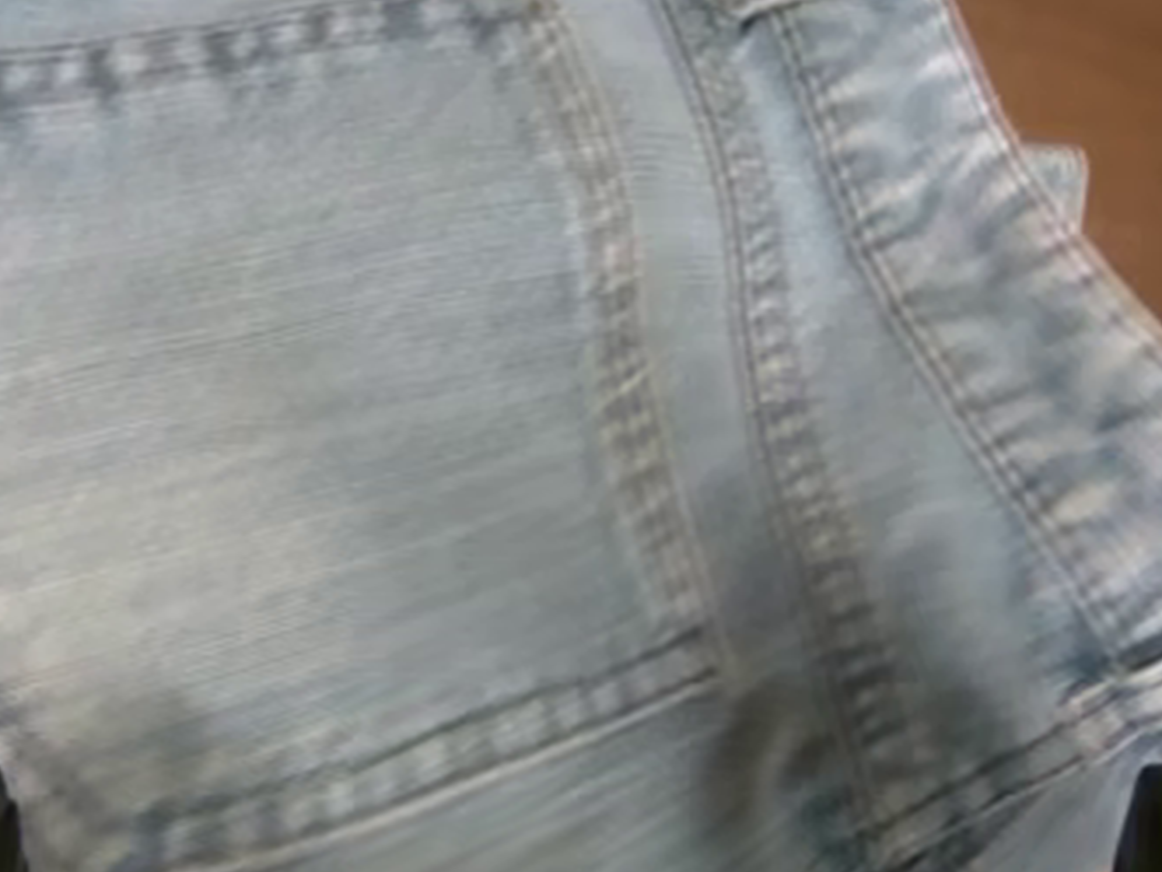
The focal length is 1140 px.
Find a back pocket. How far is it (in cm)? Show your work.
Pixel: (183, 471)
Opposite edges: (104, 39), (270, 855)
Span in the image = √((270 - 104)² + (855 - 39)²) = 833 px
Real span ≈ 14.6 cm
Distance = focal length × real span / span in the image = 1140 × 14.6 / 833 = 20.0 cm
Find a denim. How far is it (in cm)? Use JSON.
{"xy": [393, 400], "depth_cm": 21.8}
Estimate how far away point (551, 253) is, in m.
0.238
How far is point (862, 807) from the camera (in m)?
0.242
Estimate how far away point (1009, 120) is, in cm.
31.7
